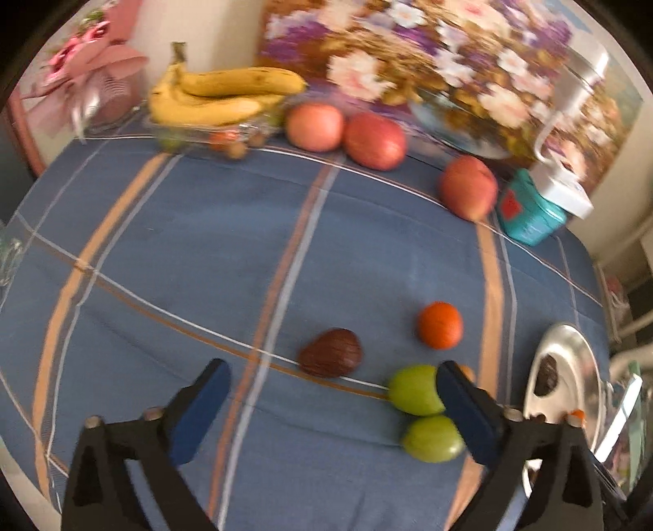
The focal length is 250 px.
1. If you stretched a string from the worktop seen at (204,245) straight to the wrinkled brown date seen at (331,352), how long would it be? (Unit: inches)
5.7 in.
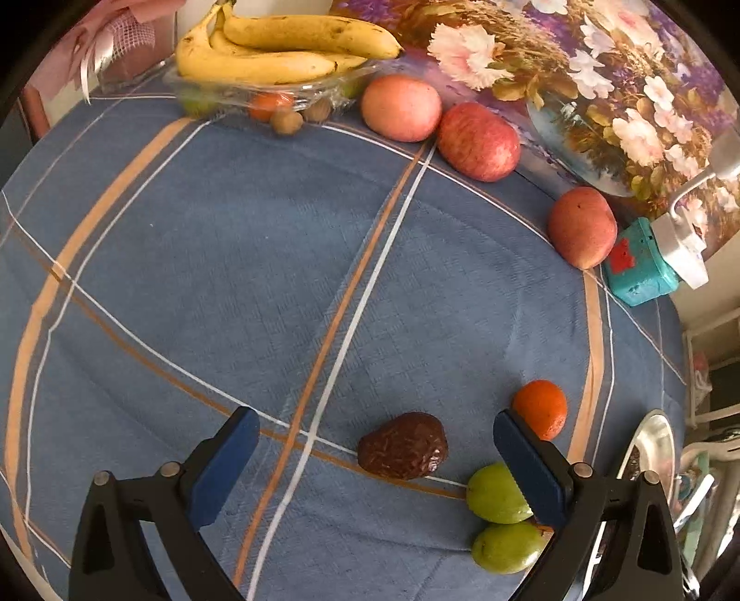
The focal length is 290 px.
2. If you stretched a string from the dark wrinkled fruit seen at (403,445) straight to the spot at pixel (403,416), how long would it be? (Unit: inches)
0.6 in.
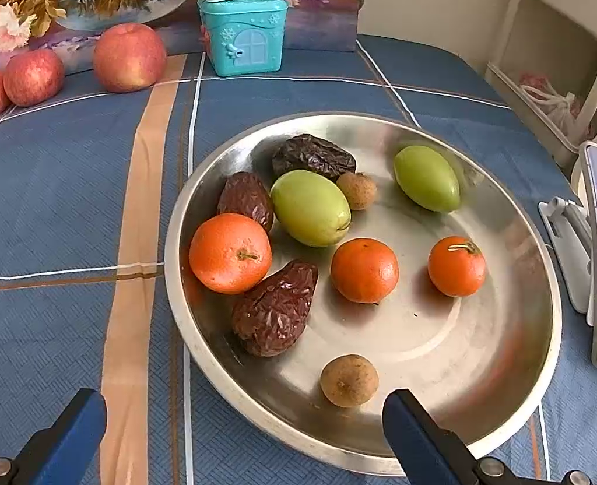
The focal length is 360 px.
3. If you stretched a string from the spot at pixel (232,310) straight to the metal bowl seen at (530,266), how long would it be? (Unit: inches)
7.4 in.
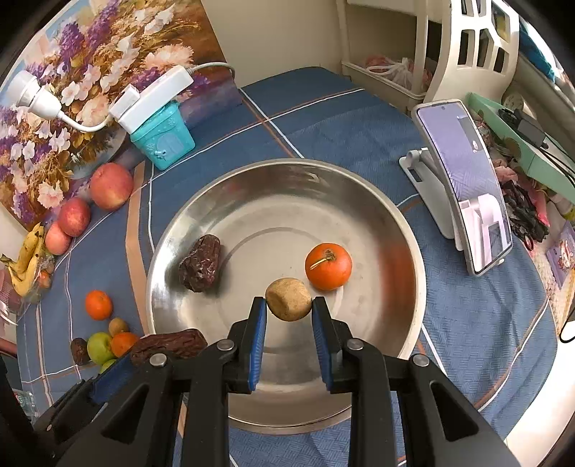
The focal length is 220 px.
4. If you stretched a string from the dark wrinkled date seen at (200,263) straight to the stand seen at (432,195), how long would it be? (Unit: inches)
9.2 in.
